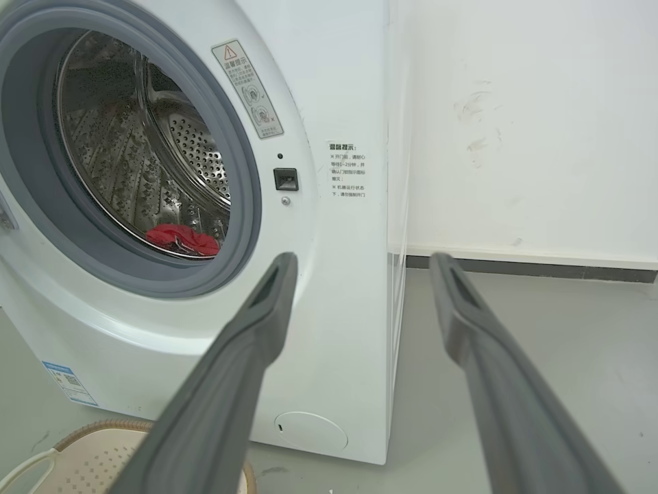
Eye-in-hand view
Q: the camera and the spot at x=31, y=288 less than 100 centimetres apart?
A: Yes.
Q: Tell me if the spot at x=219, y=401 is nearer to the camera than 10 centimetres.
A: Yes.
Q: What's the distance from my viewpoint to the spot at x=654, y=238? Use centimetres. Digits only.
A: 77.8
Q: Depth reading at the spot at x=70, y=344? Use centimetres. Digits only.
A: 55.5
